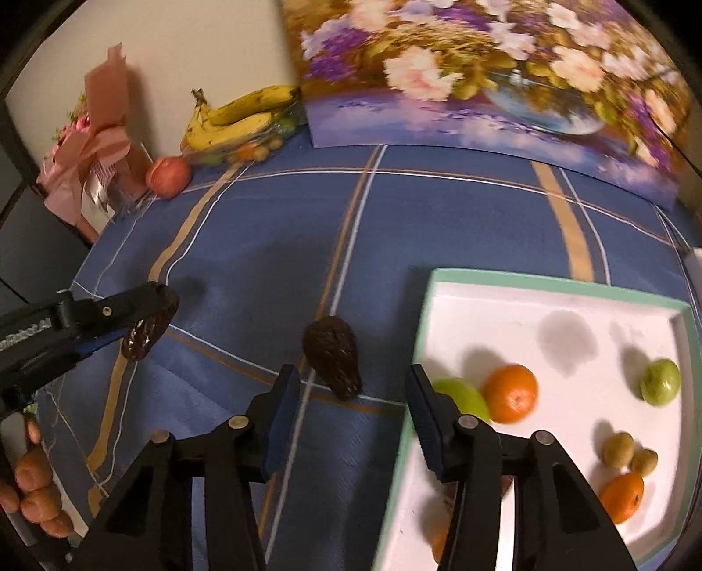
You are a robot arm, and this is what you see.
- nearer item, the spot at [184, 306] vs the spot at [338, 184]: the spot at [184, 306]
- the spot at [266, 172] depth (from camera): 32 cm
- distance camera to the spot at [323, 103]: 28 cm
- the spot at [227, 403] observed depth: 18 cm
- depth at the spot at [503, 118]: 22 cm
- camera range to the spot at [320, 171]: 29 cm
